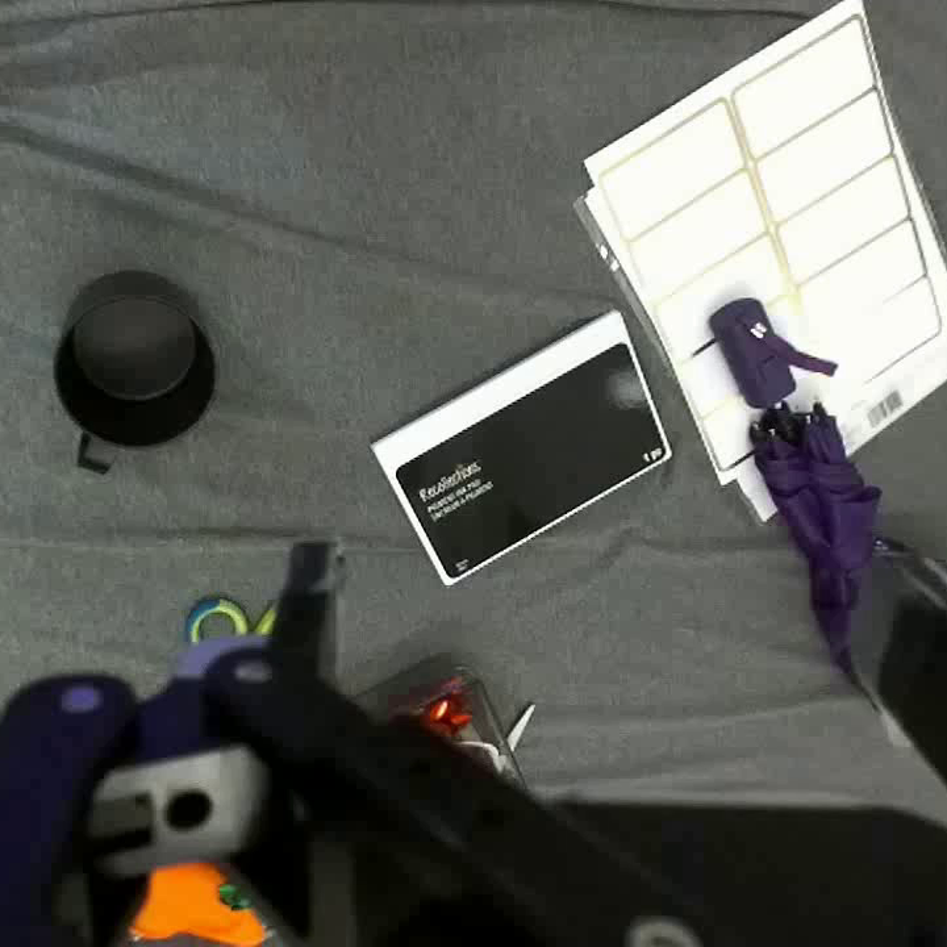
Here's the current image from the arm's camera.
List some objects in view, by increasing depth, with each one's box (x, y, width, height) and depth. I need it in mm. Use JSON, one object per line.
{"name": "black mug", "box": [54, 271, 160, 203], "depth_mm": 583}
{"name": "scissors", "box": [184, 596, 92, 48], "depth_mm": 670}
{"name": "purple umbrella", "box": [752, 405, 129, 271], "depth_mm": 724}

